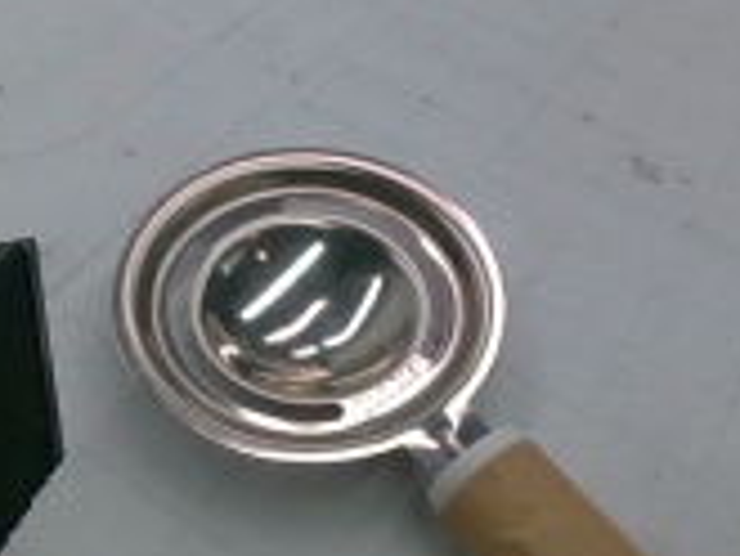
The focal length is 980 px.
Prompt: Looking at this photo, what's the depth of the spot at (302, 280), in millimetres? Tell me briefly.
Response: Roughly 198mm from the viewpoint.

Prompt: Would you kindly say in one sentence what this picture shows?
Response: The picture shows a shiny, round metal kitchen utensil with a wooden handle, resembling an egg separator, on a light grey surface.

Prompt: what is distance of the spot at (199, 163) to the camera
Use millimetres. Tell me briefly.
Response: 227mm, roughly.

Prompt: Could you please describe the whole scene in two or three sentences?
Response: A round, shiny metal utensil with a bowl-shaped center, slots around it and a wooden handle lies on a pale grey, scuffed surface. The handle has a white collar and runs out of view at the lower right. A dark object is partly visible at the left edge.

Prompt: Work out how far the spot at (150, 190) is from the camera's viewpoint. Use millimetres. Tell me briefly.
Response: Its depth is about 221mm.

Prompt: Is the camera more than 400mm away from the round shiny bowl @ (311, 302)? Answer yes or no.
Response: No.

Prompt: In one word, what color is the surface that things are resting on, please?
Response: Grey

